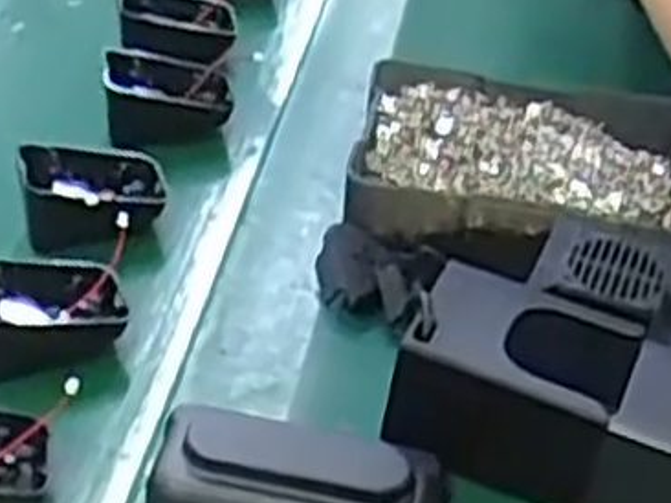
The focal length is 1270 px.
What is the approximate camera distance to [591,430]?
458 millimetres

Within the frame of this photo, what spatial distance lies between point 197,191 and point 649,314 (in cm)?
25.8

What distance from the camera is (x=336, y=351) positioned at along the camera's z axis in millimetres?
549

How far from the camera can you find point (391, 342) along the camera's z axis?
21.79 inches

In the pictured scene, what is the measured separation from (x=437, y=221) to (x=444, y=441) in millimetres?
123

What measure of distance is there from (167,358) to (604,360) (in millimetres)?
188

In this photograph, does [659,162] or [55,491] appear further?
[659,162]

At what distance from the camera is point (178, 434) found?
0.472 meters

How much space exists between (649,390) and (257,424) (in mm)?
146

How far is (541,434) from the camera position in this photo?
46.9cm

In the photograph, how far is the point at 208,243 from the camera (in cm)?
61.7

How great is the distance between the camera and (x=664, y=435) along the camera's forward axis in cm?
44.9

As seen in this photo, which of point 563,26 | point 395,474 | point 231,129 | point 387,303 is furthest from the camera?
point 563,26

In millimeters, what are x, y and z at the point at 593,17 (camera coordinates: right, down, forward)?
(175, -159, 875)

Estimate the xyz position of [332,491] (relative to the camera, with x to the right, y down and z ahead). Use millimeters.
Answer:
(-1, 86, 453)

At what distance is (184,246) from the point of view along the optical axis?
61.9 centimetres

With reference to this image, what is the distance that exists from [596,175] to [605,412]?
188 millimetres

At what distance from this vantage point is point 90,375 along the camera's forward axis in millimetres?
543

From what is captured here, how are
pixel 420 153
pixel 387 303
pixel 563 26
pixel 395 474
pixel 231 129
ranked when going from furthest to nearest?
pixel 563 26 > pixel 231 129 > pixel 420 153 > pixel 387 303 > pixel 395 474

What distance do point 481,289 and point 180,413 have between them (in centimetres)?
12.6

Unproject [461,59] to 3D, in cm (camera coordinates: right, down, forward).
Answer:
(9.0, -13.6, 91.6)

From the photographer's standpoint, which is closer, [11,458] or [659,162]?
[11,458]

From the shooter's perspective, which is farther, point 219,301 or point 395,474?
point 219,301
